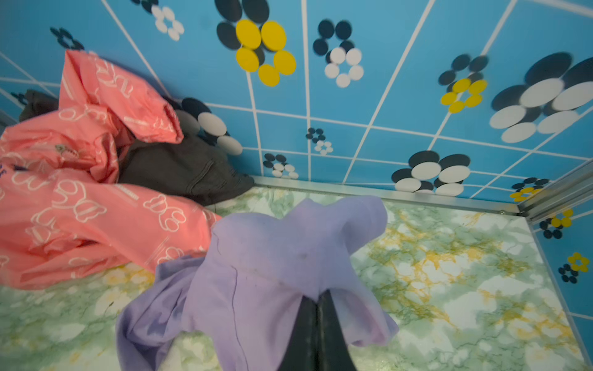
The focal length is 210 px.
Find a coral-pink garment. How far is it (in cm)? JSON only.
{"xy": [79, 224], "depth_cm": 29.1}
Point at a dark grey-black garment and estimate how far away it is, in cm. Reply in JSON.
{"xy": [188, 169], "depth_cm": 40.2}
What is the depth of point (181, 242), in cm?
37.1
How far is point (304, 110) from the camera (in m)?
0.356
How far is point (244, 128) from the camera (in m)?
0.410
